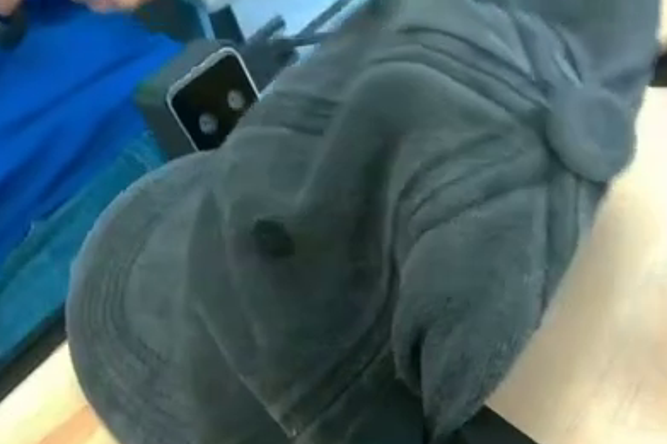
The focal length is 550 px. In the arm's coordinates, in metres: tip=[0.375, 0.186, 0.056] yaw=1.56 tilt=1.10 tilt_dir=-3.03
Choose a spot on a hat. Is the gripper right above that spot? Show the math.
Hat: at (335, 255)
Going straight down, the gripper lands at: (431, 399)
Gap right in the picture ≈ -0.013 m
Gap up in the picture ≈ 0.018 m
Picture right, in the arm's axes = (cos(yaw), sin(yaw)) = (cos(1.56), sin(1.56)) = (0.011, 1.000)
Picture up, in the arm's axes = (-sin(yaw), cos(yaw)) = (-1.000, 0.011)
Move = gap right * picture right + gap up * picture up = -0.013 * (0.011, 1.000) + 0.018 * (-1.000, 0.011) = (-0.018, -0.013) m
Goal = tip + move = (0.375, 0.186) + (-0.018, -0.013) = (0.357, 0.173) m
Distance to move = sqrt((-0.018)^2 + (-0.013)^2) = 0.022 m
Lined up (within 0.02 m)? 0.022 >= 0.02, so no
